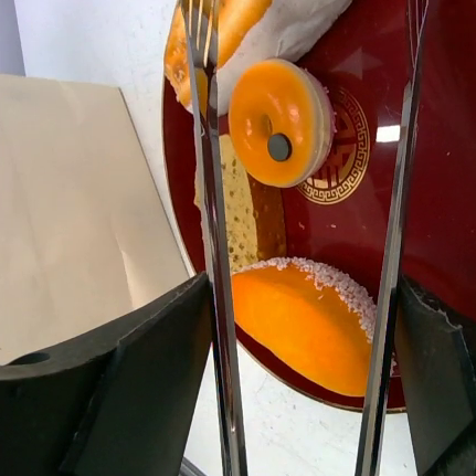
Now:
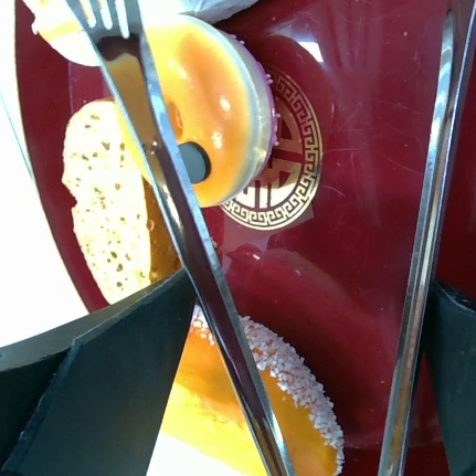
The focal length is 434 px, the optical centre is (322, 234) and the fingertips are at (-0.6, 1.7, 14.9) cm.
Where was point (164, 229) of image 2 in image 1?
[265, 218]
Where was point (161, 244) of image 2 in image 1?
[265, 228]
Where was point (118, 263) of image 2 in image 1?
[234, 254]
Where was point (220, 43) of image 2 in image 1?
[292, 70]
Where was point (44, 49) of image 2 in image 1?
[181, 116]
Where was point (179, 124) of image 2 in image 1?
[269, 129]
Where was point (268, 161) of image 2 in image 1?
[334, 150]
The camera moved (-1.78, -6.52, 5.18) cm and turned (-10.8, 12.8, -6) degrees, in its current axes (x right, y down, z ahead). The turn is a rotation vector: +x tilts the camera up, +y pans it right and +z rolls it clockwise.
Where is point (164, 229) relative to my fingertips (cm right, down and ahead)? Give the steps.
Same point in image 1: (265, 218)
Lens distortion: small
Corrected for the turn = (265, 218) rotated by (10.8, -12.8, 6) degrees = (165, 119)
Shift in y = 119 - 229 = -110 px
Pixels from centre = 119 - 234 = -115 px
Depth = (focal length · move down - pixels from centre · move ahead) / shift = (434 · (-6.52) - (-115) · 5.18) / (-110) = (-2829.68 - (-595.7)) / (-110) = -2233.98 / (-110) = 20.3 cm
Right of the camera = (x - centre x) · depth / focal length = (164 - 322) · 20.3 / 434 = -7.4 cm
Down from the camera = (y - centre y) · depth / focal length = (229 - 234) · 20.3 / 434 = -0.2 cm
From the fingertips = (right, down, depth) - fingertips = (-7.4, -0.2, 20.3) - (-0.6, 1.7, 14.9) = (-6.8, -1.9, 5.4) cm
Would the fingertips close on that exact spot? no
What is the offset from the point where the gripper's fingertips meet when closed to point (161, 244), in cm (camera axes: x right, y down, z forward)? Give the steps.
Same point in image 1: (265, 228)
Lens distortion: small
Corrected for the turn = (265, 228) rotated by (10.8, -12.8, 6) degrees = (165, 130)
Shift in y = 130 - 244 = -114 px
Pixels from centre = 130 - 234 = -104 px
Depth = (focal length · move down - pixels from centre · move ahead) / shift = (434 · (-6.52) - (-104) · 5.18) / (-114) = (-2829.68 - (-538.72)) / (-114) = -2290.96 / (-114) = 20.1 cm
Right of the camera = (x - centre x) · depth / focal length = (161 - 322) · 20.1 / 434 = -7.5 cm
Down from the camera = (y - centre y) · depth / focal length = (244 - 234) · 20.1 / 434 = 0.5 cm
From the fingertips = (right, down, depth) - fingertips = (-7.5, 0.5, 20.1) - (-0.6, 1.7, 14.9) = (-6.9, -1.2, 5.2) cm
Would the fingertips close on that exact spot? no
